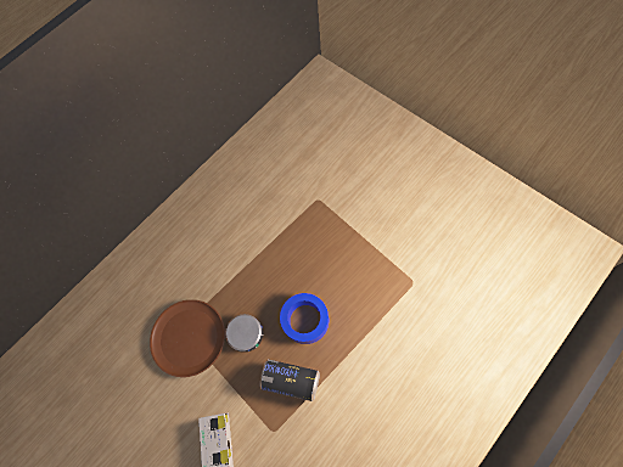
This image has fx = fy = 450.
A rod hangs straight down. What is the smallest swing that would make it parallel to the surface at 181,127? 0°
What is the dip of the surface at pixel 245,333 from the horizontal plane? 0°
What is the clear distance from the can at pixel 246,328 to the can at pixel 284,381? 0.046 m
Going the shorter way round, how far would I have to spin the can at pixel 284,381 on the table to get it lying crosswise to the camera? 13°
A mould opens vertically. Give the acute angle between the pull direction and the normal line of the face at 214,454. 0°
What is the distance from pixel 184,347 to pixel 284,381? 0.269 m
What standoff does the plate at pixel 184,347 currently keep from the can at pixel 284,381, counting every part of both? 0.114 m
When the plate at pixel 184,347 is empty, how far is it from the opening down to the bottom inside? 0.011 m
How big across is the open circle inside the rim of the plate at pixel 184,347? 0.176 m
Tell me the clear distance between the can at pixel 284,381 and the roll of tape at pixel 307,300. 0.052 m
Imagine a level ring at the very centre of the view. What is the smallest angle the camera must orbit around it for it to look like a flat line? 68°
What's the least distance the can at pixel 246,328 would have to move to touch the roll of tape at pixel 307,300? 0.049 m
